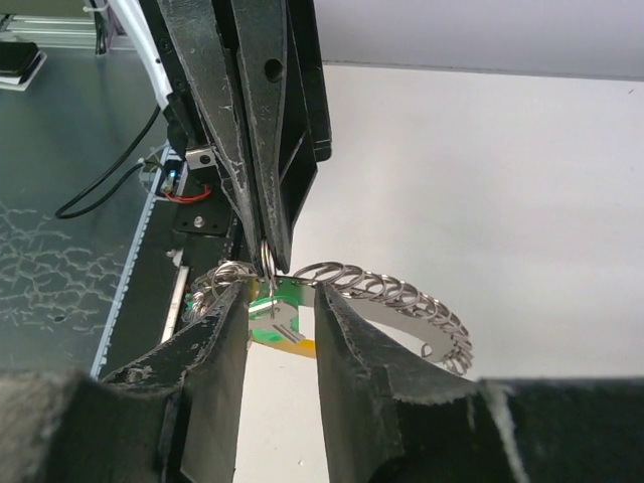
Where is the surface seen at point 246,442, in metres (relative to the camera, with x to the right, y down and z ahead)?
(-0.078, 0.205, 0.434)

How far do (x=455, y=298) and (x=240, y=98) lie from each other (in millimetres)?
412

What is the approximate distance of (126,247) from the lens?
20.92 inches

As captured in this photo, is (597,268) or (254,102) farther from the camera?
(597,268)

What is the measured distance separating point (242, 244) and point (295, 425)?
0.232 m

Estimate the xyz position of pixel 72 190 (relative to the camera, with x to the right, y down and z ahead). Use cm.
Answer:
(-34.7, -7.1, 57.2)

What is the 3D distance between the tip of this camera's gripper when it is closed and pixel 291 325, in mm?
47

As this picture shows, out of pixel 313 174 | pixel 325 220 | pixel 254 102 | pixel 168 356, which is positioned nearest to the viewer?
pixel 168 356

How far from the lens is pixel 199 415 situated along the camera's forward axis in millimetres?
61

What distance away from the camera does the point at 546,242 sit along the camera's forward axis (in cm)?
56.3

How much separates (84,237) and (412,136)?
476mm

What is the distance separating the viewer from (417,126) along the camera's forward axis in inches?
25.76

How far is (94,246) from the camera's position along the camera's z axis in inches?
20.89

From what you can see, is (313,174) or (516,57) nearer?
(313,174)

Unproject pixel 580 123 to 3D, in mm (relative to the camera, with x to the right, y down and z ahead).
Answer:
(378, -174, 667)

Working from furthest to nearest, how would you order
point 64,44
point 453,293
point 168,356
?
point 64,44
point 453,293
point 168,356

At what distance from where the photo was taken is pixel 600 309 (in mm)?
521

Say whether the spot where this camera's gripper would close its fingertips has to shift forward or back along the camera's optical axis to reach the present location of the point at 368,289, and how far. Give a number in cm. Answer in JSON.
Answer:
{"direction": "forward", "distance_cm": 3.1}

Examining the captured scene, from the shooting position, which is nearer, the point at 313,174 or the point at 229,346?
the point at 229,346

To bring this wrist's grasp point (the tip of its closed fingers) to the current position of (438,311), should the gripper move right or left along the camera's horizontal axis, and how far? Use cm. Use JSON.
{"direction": "right", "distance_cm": 6.3}

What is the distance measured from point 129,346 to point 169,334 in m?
0.046

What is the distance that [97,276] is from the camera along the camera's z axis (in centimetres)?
51.0

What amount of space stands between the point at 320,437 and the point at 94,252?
35.3 cm

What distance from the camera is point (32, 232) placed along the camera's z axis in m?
0.536

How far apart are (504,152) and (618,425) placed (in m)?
0.659

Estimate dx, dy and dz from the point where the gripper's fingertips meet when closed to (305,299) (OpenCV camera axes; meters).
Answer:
(0.007, 0.007, 0.030)

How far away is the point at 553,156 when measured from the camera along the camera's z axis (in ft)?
2.078
